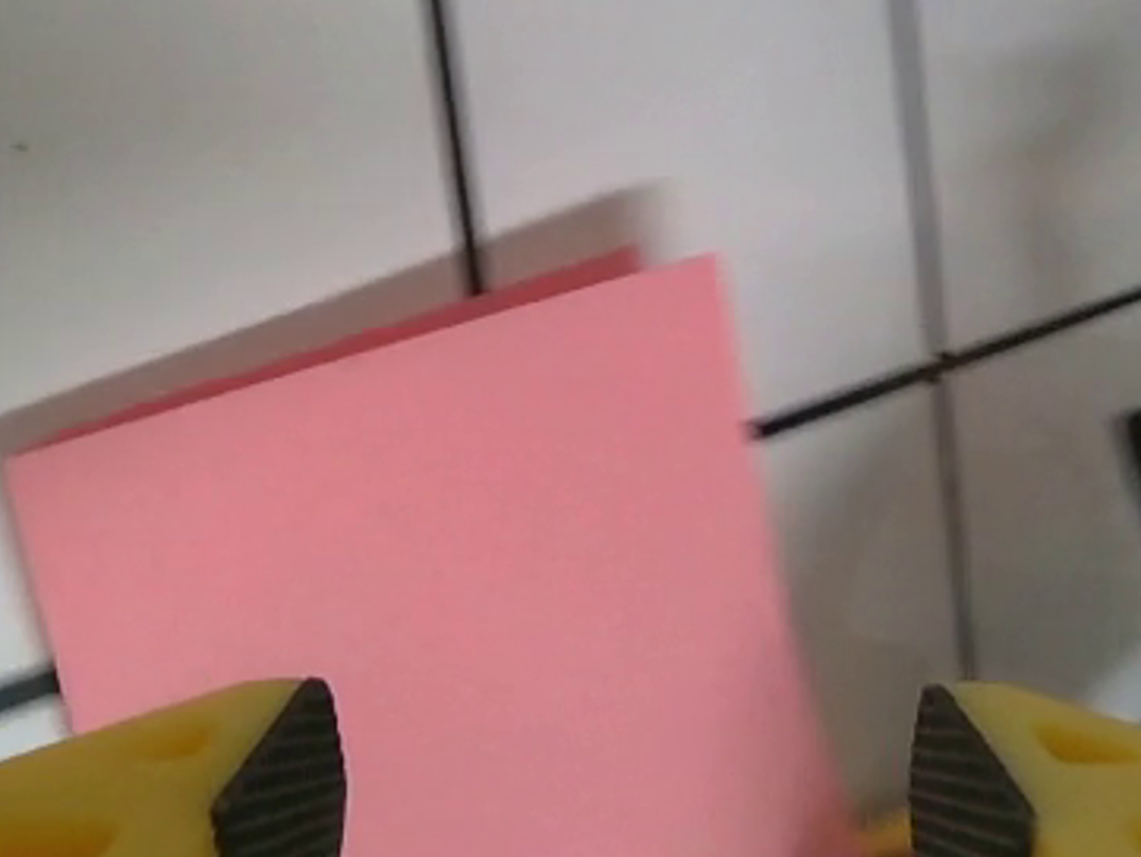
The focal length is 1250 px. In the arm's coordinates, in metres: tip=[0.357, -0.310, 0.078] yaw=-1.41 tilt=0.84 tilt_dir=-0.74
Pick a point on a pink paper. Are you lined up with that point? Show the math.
Pink paper: at (493, 521)
Spot straight below the gripper: (229, 581)
Offset right in the image ≈ 0.037 m
Offset up in the image ≈ 0.003 m
Image right, in the arm's axes = (cos(yaw), sin(yaw)) = (cos(-1.41), sin(-1.41)) = (0.160, -0.987)
Image up, in the arm's axes = (-sin(yaw), cos(yaw)) = (0.987, 0.160)
Move = offset right * image right + offset up * image up = 0.037 * (0.160, -0.987) + 0.003 * (0.987, 0.160) = (0.009, -0.036) m
Target = tip + move = (0.357, -0.310) + (0.009, -0.036) = (0.366, -0.346) m
Length of the move = sqrt(0.009^2 + (-0.036)^2) = 0.037 m
Lined up (within 0.02 m)? 0.037 >= 0.02, so no
